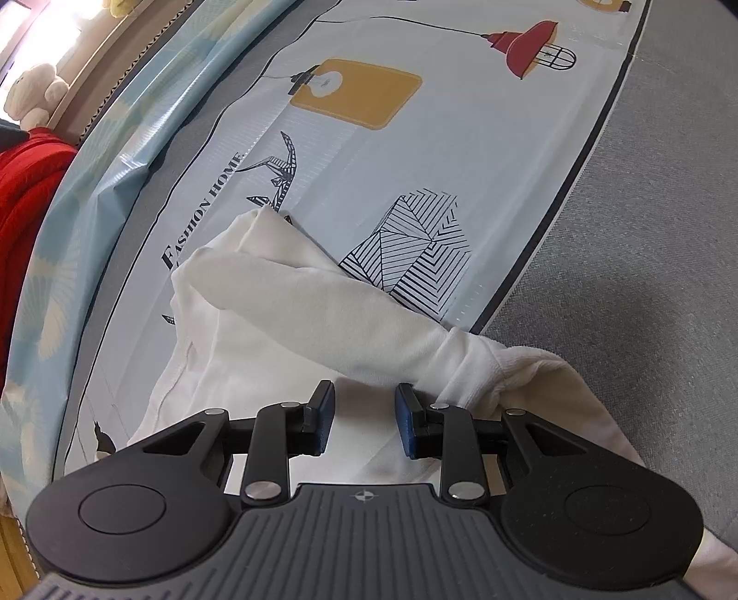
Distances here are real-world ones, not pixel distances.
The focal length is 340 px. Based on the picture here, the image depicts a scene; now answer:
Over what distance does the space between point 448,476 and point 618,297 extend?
0.137m

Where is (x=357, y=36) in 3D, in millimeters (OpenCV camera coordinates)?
(-7, -265, 256)

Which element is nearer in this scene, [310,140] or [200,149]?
[310,140]

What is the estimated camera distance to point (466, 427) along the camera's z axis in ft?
0.278

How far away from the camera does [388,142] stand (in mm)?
213

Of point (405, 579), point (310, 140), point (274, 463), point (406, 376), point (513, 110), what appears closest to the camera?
point (405, 579)

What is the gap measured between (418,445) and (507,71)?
0.794 feet

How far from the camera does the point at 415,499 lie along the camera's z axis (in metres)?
0.056

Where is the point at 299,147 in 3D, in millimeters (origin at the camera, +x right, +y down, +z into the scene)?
(-51, -128, 248)

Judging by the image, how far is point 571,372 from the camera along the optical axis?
117 millimetres

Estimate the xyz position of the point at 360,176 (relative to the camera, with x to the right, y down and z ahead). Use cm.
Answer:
(-0.3, -8.8, 21.6)

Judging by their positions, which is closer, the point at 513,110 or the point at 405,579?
the point at 405,579

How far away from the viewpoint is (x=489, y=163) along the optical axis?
18.0cm

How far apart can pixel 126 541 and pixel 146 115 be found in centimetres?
57.1

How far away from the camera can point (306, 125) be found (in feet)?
0.823

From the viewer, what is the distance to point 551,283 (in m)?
0.154

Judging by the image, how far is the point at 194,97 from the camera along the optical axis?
0.340 meters

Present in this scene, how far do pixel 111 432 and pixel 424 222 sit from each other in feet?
1.267

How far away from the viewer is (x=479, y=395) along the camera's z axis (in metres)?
0.118

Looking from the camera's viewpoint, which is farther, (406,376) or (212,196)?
(212,196)

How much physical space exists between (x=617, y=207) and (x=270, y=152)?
0.256 meters

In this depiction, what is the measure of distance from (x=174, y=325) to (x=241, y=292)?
5.94 inches

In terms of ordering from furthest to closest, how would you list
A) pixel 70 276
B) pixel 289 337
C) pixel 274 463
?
pixel 70 276
pixel 289 337
pixel 274 463
